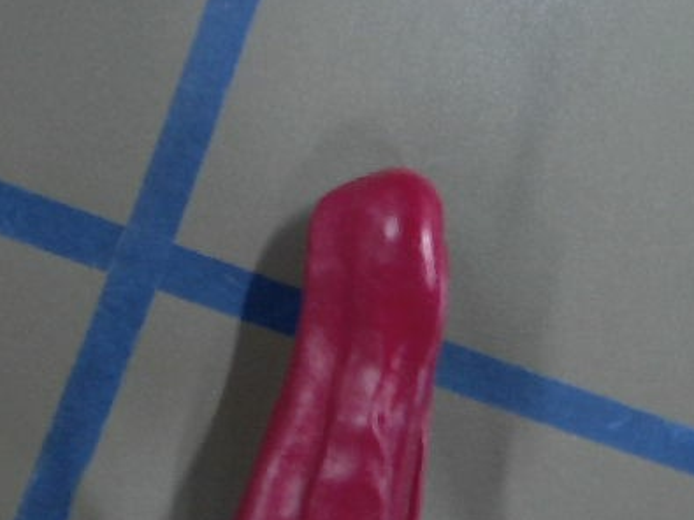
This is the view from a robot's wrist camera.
### Quick one: depth of the point at (113, 111)? A rough figure will do.
16 centimeters

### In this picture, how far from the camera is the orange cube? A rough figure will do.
not in the image

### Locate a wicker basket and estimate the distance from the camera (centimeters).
no wicker basket in view

### What's the depth to the point at (48, 281)? A rough figure will do.
16 centimeters

### How far does the camera sit from the blue tape crossing? A rough figure will do.
16 centimeters

